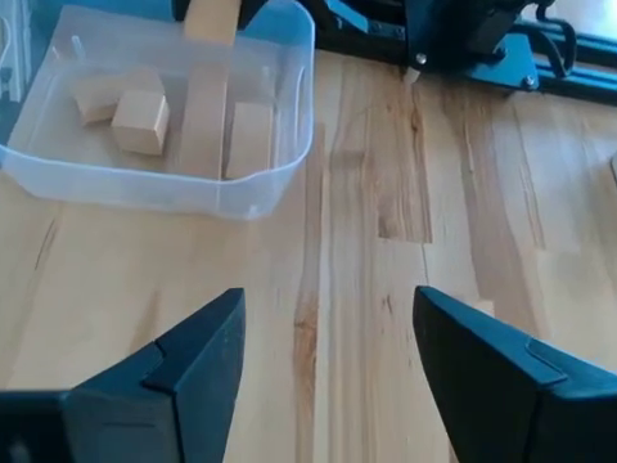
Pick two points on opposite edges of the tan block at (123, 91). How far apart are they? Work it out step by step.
Real size ≈ 6.1 cm
Edges: (76, 104), (161, 82)
Apparent size = √((161 - 76)² + (104 - 82)²) = 88 px
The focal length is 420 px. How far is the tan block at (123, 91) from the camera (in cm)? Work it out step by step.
Depth = focal length × real size / apparent size = 420 × 6.1 / 88 = 29.1 cm
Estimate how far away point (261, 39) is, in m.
0.35
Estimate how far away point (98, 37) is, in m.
0.34
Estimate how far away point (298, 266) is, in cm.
29.2
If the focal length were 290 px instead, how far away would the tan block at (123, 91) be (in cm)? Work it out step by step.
Depth = focal length × real size / apparent size = 290 × 6.1 / 88 = 20.1 cm
